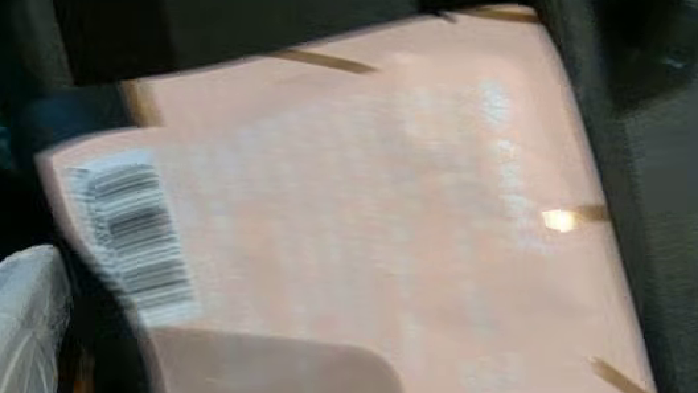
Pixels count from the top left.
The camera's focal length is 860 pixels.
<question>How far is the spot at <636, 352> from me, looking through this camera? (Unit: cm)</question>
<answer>14.4 cm</answer>
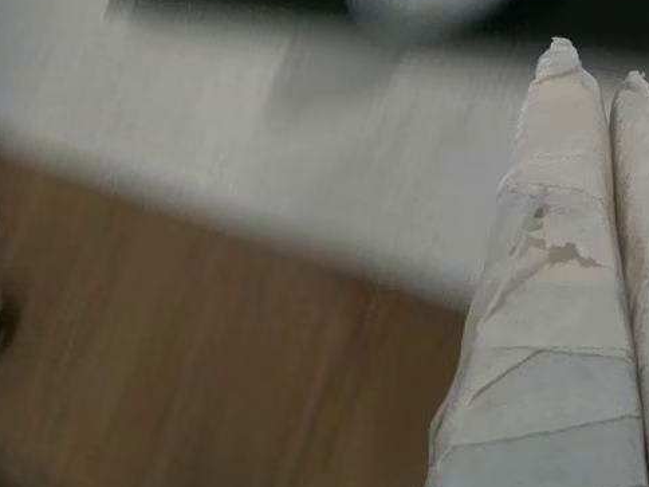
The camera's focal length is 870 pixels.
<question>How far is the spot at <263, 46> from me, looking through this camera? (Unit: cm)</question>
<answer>42.1 cm</answer>
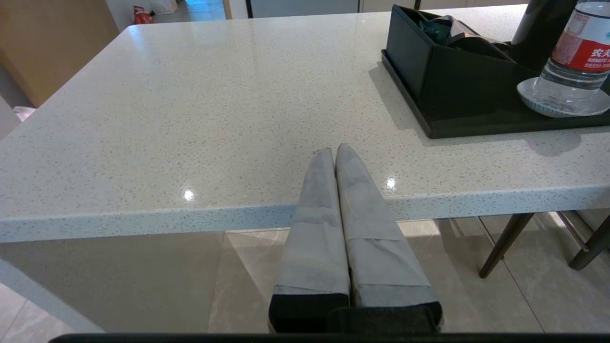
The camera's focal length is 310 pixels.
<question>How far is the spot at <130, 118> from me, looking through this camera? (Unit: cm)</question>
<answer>43.2 cm</answer>
